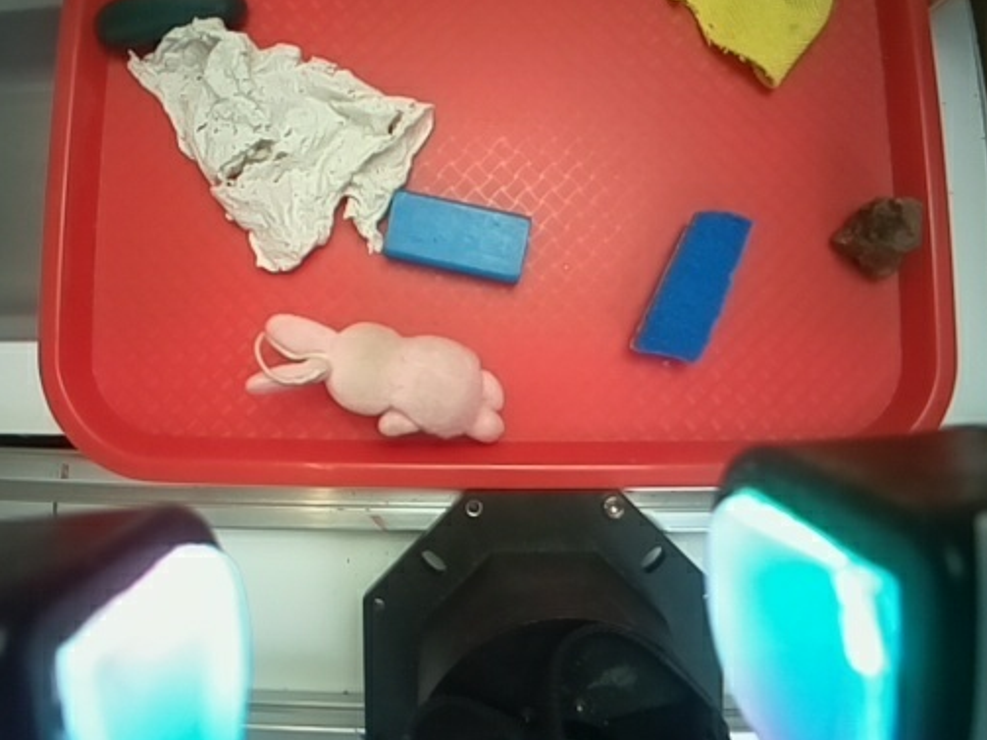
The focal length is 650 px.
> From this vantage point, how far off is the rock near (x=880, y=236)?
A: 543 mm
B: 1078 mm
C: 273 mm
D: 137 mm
C: 273 mm
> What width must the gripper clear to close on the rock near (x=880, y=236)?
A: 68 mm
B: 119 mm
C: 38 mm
C: 38 mm
